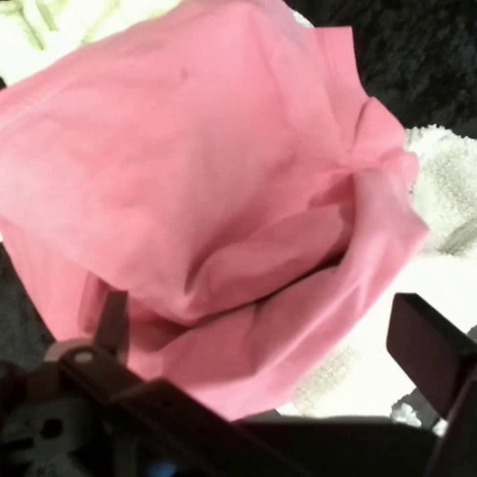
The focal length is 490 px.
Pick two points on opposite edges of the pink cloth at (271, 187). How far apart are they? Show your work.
Real size ≈ 20.6 cm
Opposite edges: (25, 288), (404, 133)
Apparent size = √((404 − 25)² + (288 − 133)²) = 409 px
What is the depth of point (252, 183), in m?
0.214
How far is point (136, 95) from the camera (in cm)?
20.0
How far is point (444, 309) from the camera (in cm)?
26.3
